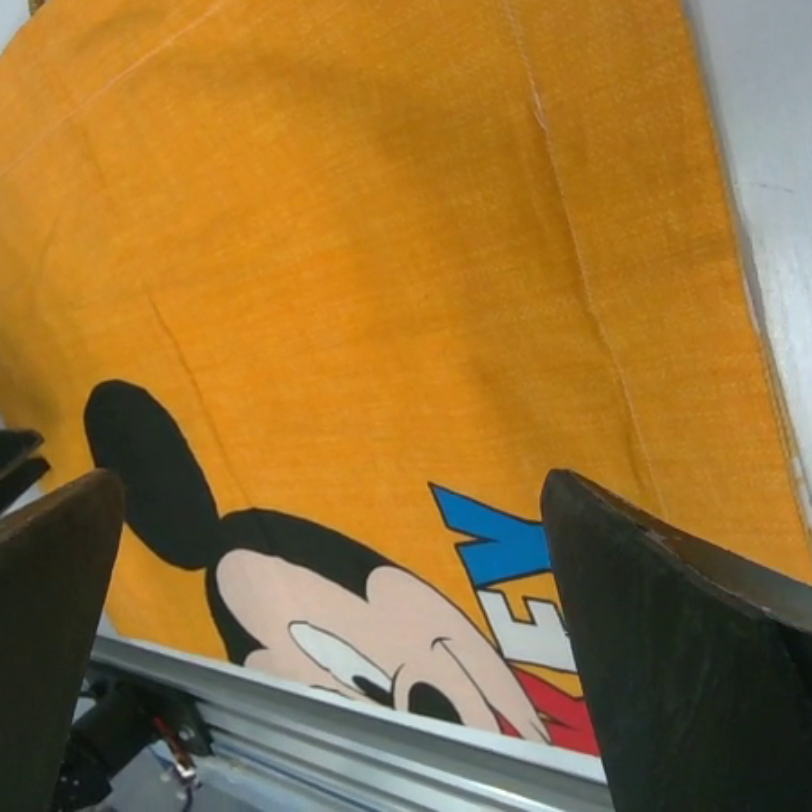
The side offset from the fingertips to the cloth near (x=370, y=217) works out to 1.3 cm right.
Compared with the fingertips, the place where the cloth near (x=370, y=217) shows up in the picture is higher.
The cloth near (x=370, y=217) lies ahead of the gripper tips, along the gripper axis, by 14.6 cm.
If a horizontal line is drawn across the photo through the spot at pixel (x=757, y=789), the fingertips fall above it.
